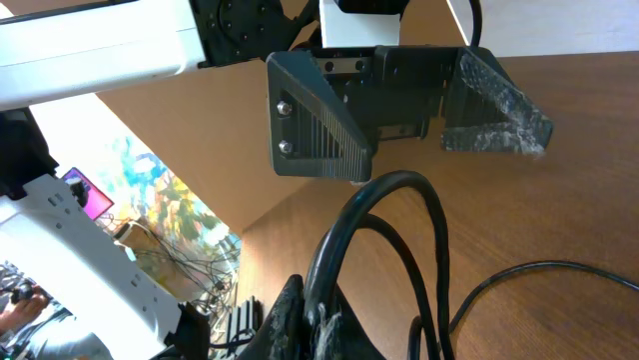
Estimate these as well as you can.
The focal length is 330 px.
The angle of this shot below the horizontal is 21 deg.
